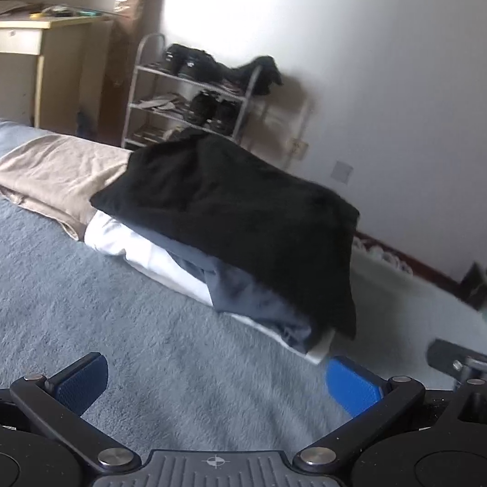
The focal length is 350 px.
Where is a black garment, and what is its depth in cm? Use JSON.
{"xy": [196, 189], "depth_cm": 35.3}
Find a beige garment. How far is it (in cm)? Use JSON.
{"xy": [51, 175], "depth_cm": 41.6}
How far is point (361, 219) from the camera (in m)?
1.459
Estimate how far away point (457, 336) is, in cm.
48.3
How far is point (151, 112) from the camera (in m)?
1.273
